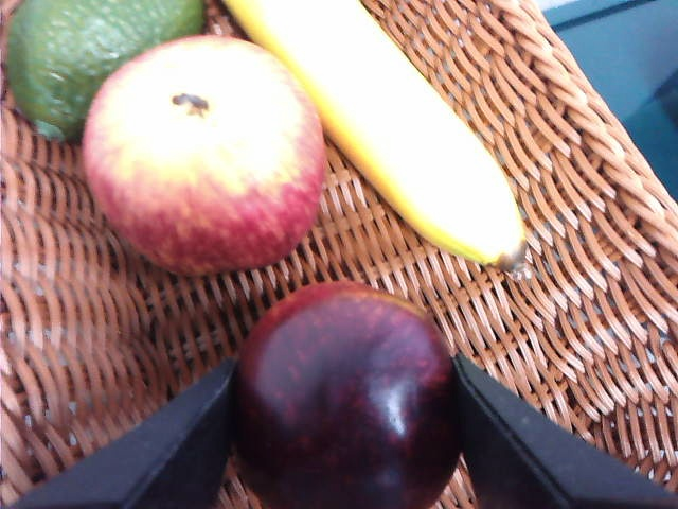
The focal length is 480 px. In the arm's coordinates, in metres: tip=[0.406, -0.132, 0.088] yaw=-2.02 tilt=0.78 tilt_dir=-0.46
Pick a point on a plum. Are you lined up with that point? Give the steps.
Plum: pixel (349, 396)
Where the gripper would land if lowered vertically: (350, 371)
Error right in the picture ≈ -0.001 m
Error up in the picture ≈ -0.010 m
Picture right, in the arm's axes = (cos(yaw), sin(yaw)) = (cos(-2.02), sin(-2.02)) = (-0.434, -0.901)
Picture up, in the arm's axes = (-sin(yaw), cos(yaw)) = (0.901, -0.434)
Move = error right · picture right + error up · picture up = -0.001 · (-0.434, -0.901) + (-0.010) · (0.901, -0.434) = (-0.009, 0.005) m
Goal = tip + move = (0.406, -0.132) + (-0.009, 0.005) = (0.397, -0.127) m
Length of the move = √((-0.009)² + 0.005²) = 0.010 m
Lined up (within 0.02 m)? 0.010 < 0.02, so yes
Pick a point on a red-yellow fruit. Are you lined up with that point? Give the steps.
Red-yellow fruit: pixel (202, 148)
Where the gripper would land if lowered vertically: (350, 371)
Error right in the picture ≈ -0.038 m
Error up in the picture ≈ 0.053 m
Picture right, in the arm's axes = (cos(yaw), sin(yaw)) = (cos(-2.02), sin(-2.02)) = (-0.434, -0.901)
Picture up, in the arm's axes = (-sin(yaw), cos(yaw)) = (0.901, -0.434)
Move = error right · picture right + error up · picture up = -0.038 · (-0.434, -0.901) + 0.053 · (0.901, -0.434) = (0.064, 0.011) m
Goal = tip + move = (0.406, -0.132) + (0.064, 0.011) = (0.470, -0.121) m
Length of the move = √(0.064² + 0.011²) = 0.065 m
Lined up (within 0.02 m)? 0.065 ≥ 0.02, so no
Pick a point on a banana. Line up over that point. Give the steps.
Banana: pixel (392, 127)
Where the gripper would land if lowered vertically: (350, 371)
Error right in the picture ≈ 0.015 m
Error up in the picture ≈ 0.079 m
Picture right, in the arm's axes = (cos(yaw), sin(yaw)) = (cos(-2.02), sin(-2.02)) = (-0.434, -0.901)
Picture up, in the arm's axes = (-sin(yaw), cos(yaw)) = (0.901, -0.434)
Move = error right · picture right + error up · picture up = 0.015 · (-0.434, -0.901) + 0.079 · (0.901, -0.434) = (0.065, -0.048) m
Goal = tip + move = (0.406, -0.132) + (0.065, -0.048) = (0.471, -0.180) m
Length of the move = √(0.065² + (-0.048)²) = 0.081 m
Lined up to begin with (within 0.02 m)? 0.081 ≥ 0.02, so no
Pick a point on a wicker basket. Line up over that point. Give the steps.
Wicker basket: pixel (593, 212)
Where the gripper would land if lowered vertically: (350, 371)
Error right in the picture ≈ 0.078 m
Error up in the picture ≈ 0.051 m
Picture right, in the arm's axes = (cos(yaw), sin(yaw)) = (cos(-2.02), sin(-2.02)) = (-0.434, -0.901)
Picture up, in the arm's axes = (-sin(yaw), cos(yaw)) = (0.901, -0.434)
Move = error right · picture right + error up · picture up = 0.078 · (-0.434, -0.901) + 0.051 · (0.901, -0.434) = (0.012, -0.092) m
Goal = tip + move = (0.406, -0.132) + (0.012, -0.092) = (0.418, -0.224) m
Length of the move = √(0.012² + (-0.092)²) = 0.093 m
Lined up to begin with (within 0.02 m)? 0.093 ≥ 0.02, so no
